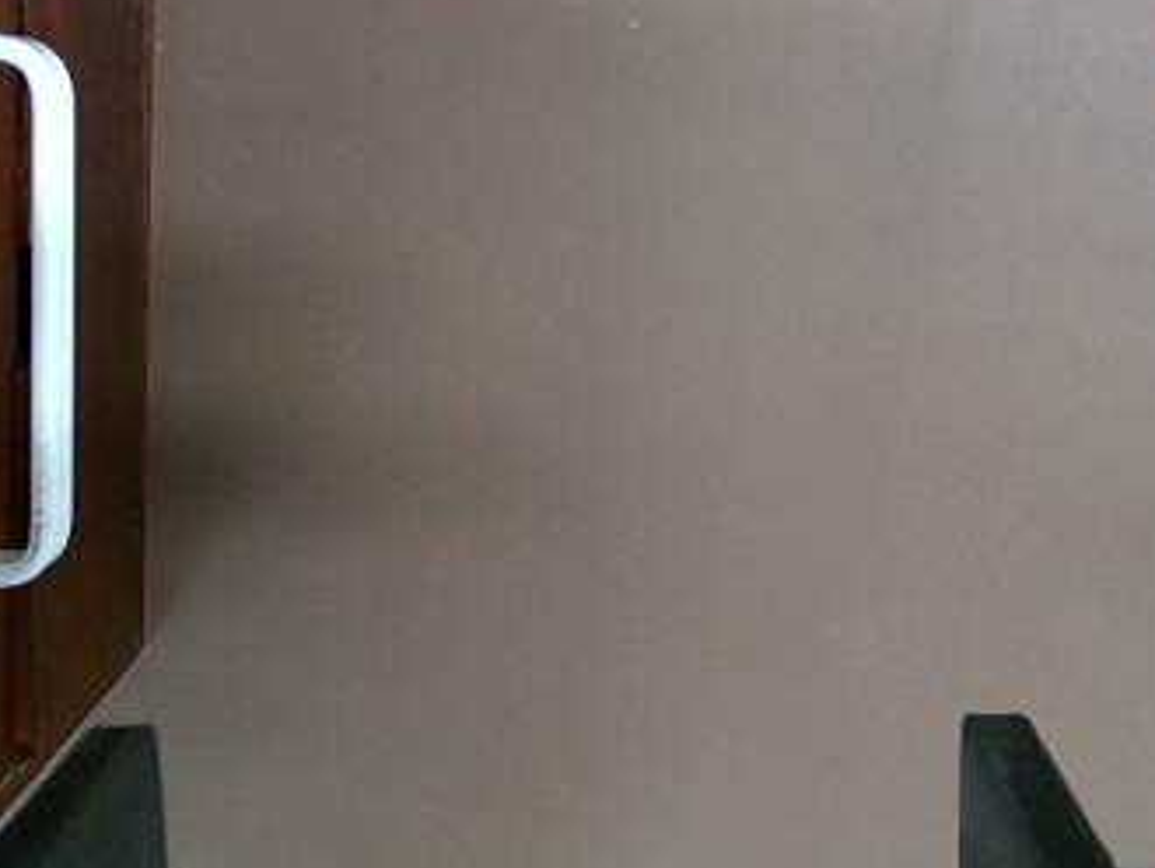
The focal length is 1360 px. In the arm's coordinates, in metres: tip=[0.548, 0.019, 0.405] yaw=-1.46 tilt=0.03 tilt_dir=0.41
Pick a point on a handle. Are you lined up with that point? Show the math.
Handle: pixel (50, 299)
Spot straight below the gripper: (626, 234)
Gap right in the picture ≈ -0.191 m
Gap up in the picture ≈ -0.005 m
Picture right, in the arm's axes = (cos(yaw), sin(yaw)) = (cos(-1.46), sin(-1.46)) = (0.111, -0.994)
Picture up, in the arm's axes = (-sin(yaw), cos(yaw)) = (0.994, 0.111)
Move = gap right × picture right + gap up × picture up = -0.191 × (0.111, -0.994) + (-0.005) × (0.994, 0.111) = (-0.026, 0.189) m
Target = tip + move = (0.548, 0.019) + (-0.026, 0.189) = (0.522, 0.208) m
Distance to move = √((-0.026)² + 0.189²) = 0.191 m
Lined up (within 0.02 m)? 0.191 ≥ 0.02, so no
